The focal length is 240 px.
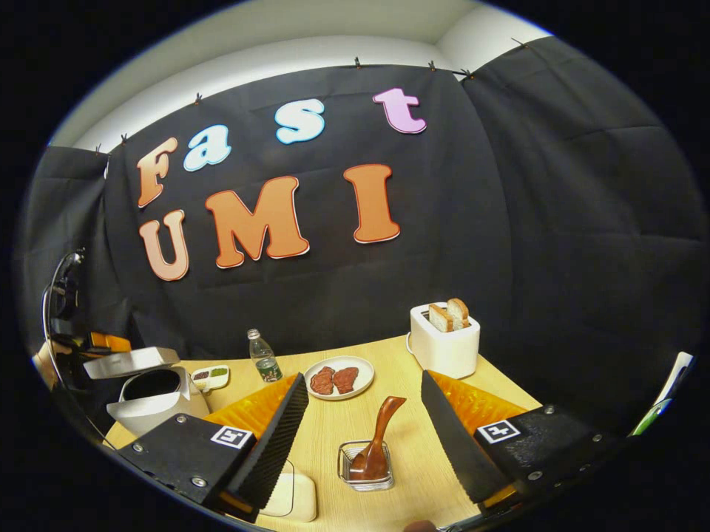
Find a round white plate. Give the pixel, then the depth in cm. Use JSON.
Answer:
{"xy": [339, 378], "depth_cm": 54.9}

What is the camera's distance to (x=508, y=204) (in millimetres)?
742

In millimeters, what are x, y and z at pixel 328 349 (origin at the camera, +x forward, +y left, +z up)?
(804, 99, -345)

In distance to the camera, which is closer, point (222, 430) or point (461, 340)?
point (222, 430)

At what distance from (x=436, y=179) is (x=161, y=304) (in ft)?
4.06

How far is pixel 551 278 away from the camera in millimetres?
593

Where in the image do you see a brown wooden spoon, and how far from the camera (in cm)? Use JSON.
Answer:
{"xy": [378, 442], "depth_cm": 24.7}

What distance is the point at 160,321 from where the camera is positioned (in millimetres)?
723

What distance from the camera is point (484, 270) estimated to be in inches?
31.16

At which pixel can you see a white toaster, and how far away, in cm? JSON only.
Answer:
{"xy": [444, 340], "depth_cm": 43.6}

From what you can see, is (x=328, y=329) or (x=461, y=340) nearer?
(x=461, y=340)

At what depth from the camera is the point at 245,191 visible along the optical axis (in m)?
0.71

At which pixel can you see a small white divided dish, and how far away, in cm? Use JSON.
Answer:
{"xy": [211, 377], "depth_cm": 60.2}

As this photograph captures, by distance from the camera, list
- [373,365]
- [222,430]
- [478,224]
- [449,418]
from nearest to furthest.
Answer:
[222,430], [449,418], [373,365], [478,224]

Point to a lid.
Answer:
(132, 362)

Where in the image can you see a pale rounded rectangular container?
(291, 496)

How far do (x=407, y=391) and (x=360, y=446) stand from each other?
0.20 m

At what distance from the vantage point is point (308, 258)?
2.491 ft

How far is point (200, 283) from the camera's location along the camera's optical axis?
0.75 metres

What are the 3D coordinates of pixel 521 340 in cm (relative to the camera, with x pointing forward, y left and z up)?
(71.6, -65.7, -32.9)

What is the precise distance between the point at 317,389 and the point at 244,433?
0.54 meters

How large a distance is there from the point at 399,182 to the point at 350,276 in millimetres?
399

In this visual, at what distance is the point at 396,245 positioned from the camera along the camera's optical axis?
0.77 meters
